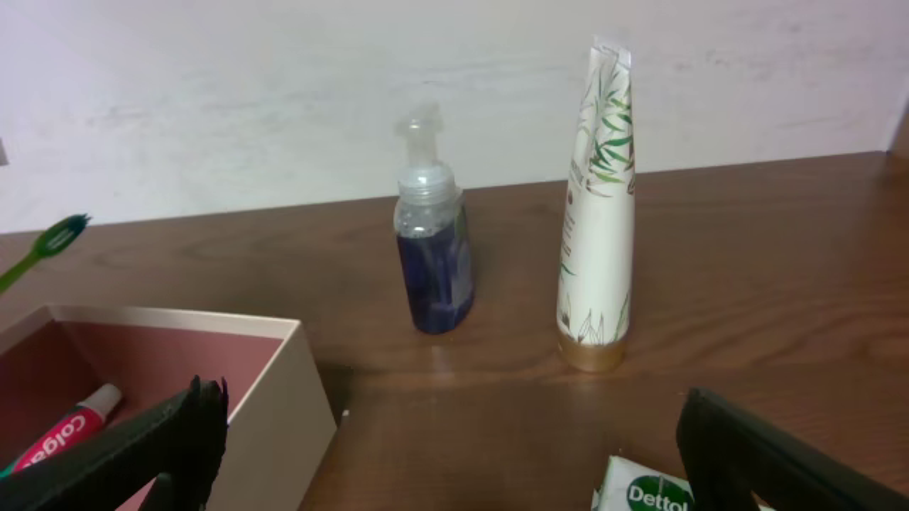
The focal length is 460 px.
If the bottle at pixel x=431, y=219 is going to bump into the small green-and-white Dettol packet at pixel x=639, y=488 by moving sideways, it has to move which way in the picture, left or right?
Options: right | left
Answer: right
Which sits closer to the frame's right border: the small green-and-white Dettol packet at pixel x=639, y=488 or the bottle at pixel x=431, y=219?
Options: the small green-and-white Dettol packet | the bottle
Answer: the small green-and-white Dettol packet
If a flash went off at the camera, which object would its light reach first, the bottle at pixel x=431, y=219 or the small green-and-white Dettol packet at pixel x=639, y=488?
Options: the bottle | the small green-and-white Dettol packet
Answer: the small green-and-white Dettol packet
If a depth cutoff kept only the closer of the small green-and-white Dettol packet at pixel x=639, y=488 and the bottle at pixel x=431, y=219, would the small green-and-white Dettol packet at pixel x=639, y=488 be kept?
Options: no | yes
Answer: yes
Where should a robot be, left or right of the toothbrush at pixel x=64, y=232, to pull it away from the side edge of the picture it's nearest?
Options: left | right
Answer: right
